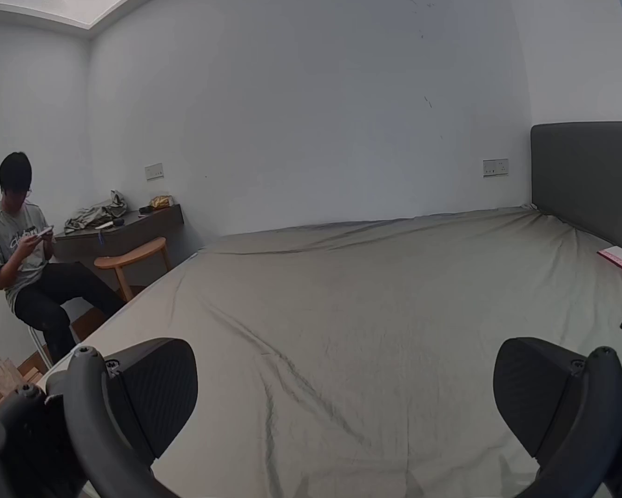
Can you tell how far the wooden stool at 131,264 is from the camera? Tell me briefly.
Estimated at 45.9 in.
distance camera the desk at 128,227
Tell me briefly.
Roughly 48.1 in from the viewpoint.
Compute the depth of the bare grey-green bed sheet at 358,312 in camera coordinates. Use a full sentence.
The camera is 28.2 in from the bare grey-green bed sheet at 358,312.
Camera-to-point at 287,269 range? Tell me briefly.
The point at 287,269 sits about 41.5 in away.
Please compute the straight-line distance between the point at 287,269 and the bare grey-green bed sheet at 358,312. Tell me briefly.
Straight line: 16.4 in.
